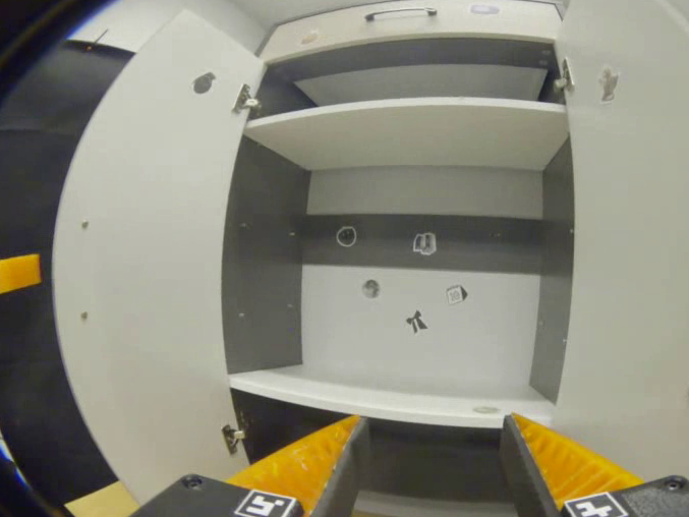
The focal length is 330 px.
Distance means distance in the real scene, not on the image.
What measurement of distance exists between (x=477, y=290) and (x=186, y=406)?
0.569 meters

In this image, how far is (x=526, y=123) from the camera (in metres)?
0.361

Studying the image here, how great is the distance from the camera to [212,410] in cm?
43.7

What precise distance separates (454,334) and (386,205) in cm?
33.4

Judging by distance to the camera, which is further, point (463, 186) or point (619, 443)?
point (463, 186)

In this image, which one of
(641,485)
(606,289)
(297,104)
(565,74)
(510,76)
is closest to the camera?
(641,485)

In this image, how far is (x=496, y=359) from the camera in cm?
57.2

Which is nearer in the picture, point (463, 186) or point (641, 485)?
point (641, 485)

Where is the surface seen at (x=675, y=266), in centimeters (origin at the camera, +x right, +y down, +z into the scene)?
(17.5, -0.2, 10.8)

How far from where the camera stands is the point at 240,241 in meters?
0.539

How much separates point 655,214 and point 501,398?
0.427 m

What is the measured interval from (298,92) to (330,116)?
0.245 meters

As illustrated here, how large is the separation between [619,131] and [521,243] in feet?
1.396

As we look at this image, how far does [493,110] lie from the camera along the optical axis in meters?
0.347

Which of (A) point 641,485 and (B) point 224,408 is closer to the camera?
(A) point 641,485

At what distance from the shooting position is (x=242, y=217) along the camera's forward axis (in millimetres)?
541

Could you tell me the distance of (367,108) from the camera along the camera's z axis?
1.320 ft

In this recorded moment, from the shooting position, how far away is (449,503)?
1.274ft

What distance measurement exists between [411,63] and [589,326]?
21.10 inches

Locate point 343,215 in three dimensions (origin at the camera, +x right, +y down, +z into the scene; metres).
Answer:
(-0.005, -0.106, 0.705)

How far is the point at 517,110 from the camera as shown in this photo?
1.084 feet

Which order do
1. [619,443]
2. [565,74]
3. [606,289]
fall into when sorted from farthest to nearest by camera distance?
[565,74], [606,289], [619,443]

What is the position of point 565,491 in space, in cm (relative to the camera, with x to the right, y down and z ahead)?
(6.2, 8.1, 5.7)
